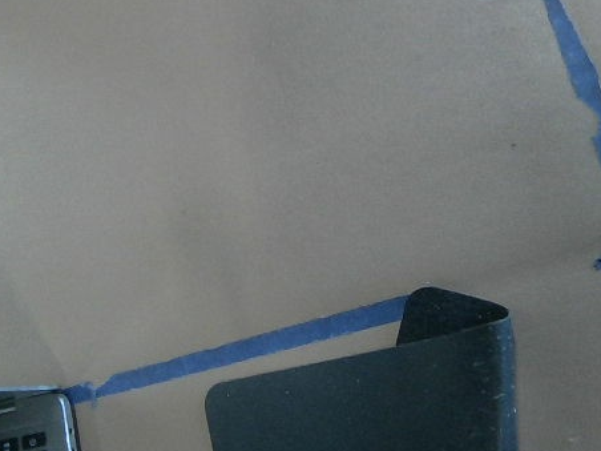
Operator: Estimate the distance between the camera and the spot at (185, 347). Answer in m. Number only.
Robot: 0.305
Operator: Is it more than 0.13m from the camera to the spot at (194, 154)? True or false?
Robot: True.
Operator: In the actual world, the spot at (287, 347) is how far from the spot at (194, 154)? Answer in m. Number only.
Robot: 0.109
